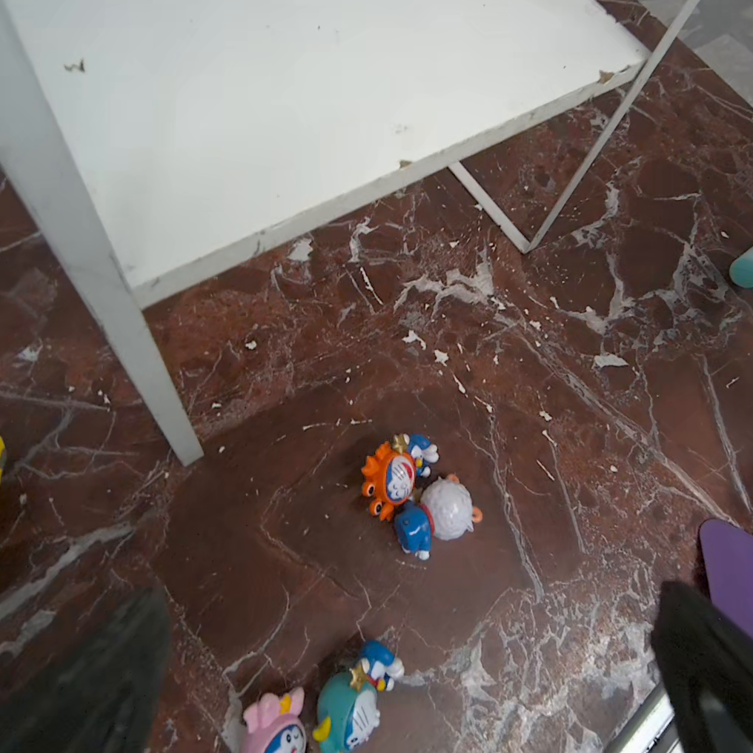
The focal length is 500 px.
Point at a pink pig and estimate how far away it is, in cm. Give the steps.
Pixel: (267, 742)
Opposite edges: (247, 731), (304, 731)
Size in pixels = 304 − 247 = 57 px
True size ≈ 2.5 cm
Distance from the camera = focal length × true size / size in pixels = 500 × 2.5 / 57 = 21.9 cm
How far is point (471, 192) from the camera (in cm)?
42.5
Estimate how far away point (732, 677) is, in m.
0.071
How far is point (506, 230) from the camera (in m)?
0.413
